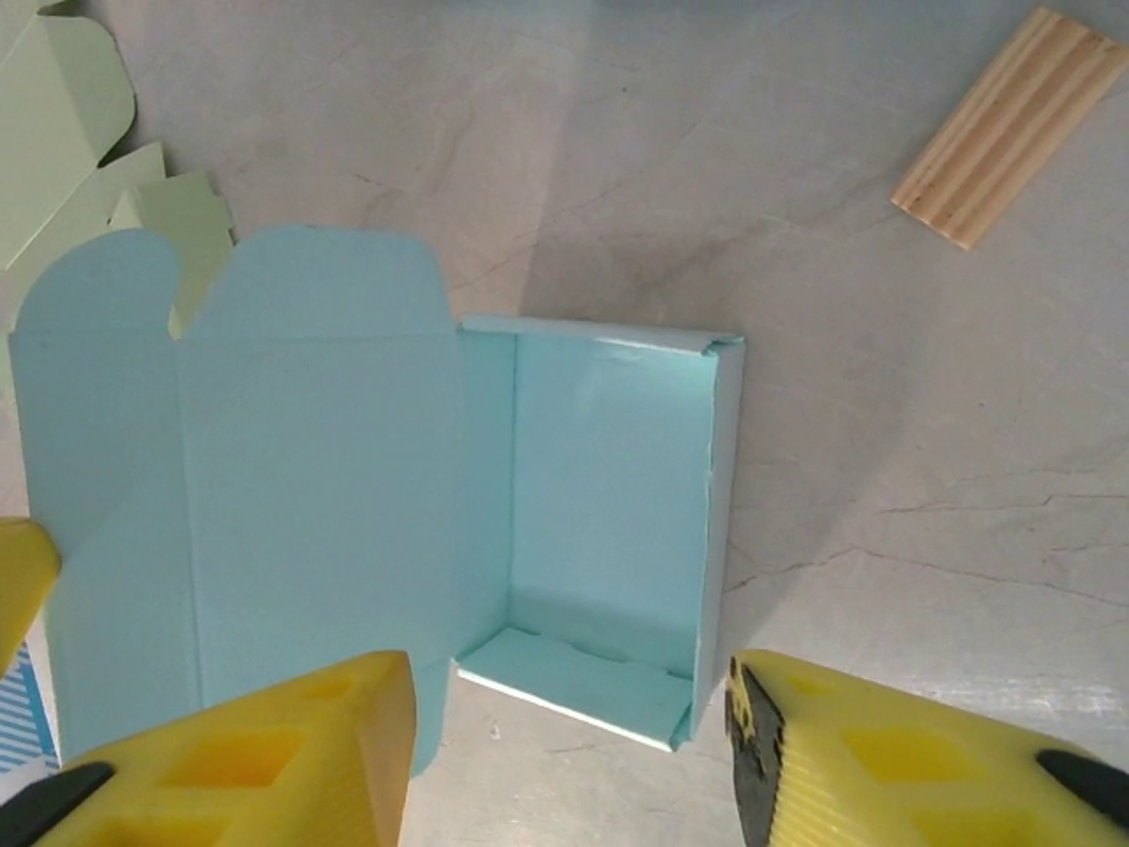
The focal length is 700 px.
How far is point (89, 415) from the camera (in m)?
0.175
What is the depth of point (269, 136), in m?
0.363
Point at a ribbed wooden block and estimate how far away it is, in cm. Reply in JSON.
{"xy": [1006, 149], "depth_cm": 19.7}
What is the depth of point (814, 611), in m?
0.260
